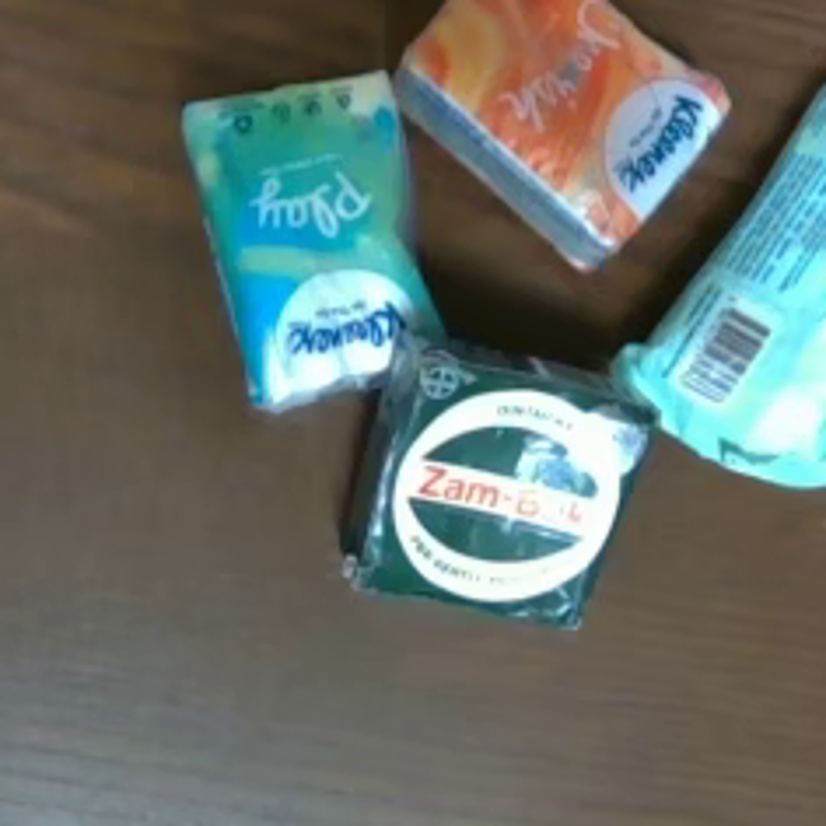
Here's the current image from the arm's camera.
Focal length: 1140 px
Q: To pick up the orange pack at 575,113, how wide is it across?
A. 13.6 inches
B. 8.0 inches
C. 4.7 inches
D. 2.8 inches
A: D.
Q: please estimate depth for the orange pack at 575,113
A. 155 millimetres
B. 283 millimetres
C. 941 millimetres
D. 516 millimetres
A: B.
